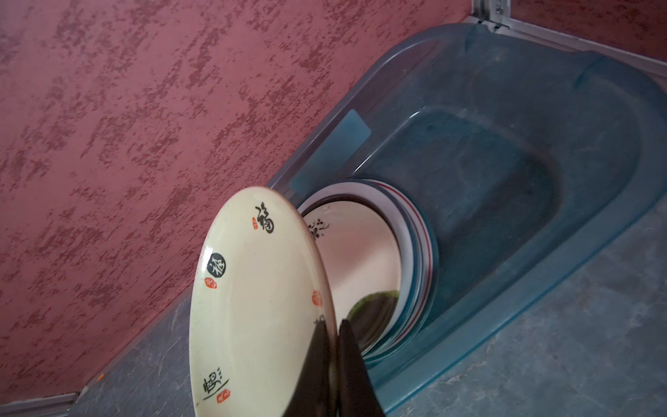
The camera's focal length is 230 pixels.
Query: how far away is the spot at pixel (302, 321) from the camera in this shot
In cm, please. Leave out the unit.
Result: 12.2
Query: Find the depth of the spot at pixel (495, 211). In cm, please. Leave out the unit.
Result: 23.3
Query: Between the spot at pixel (289, 382) and the spot at pixel (375, 321), which is further from where the shot was taken?
Result: spot at pixel (375, 321)
Query: Need depth of the spot at pixel (218, 56) from the camera. In cm, please. Leave out the unit.
Result: 26.1
Query: What's the distance to the spot at pixel (323, 325) from the camera position? In cm, please. Leave out the unit.
Result: 9.1
Query: What's the distance to the spot at pixel (489, 362) from the camera position? In cm, please. Leave out the unit.
Result: 19.9
